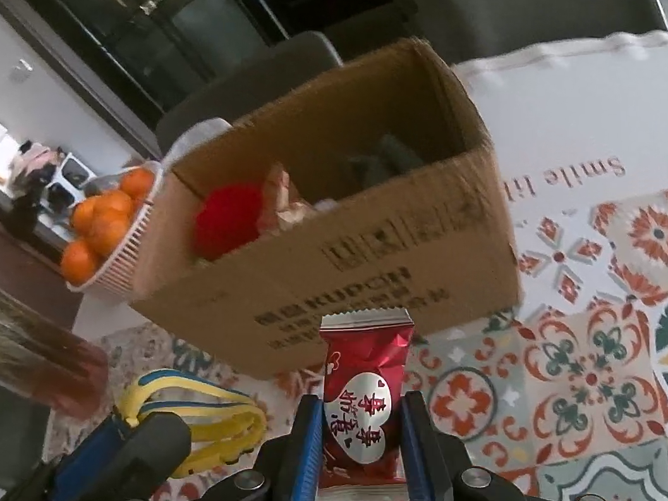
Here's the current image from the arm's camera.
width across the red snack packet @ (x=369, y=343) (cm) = 2
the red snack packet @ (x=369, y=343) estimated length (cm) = 6
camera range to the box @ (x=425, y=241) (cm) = 20
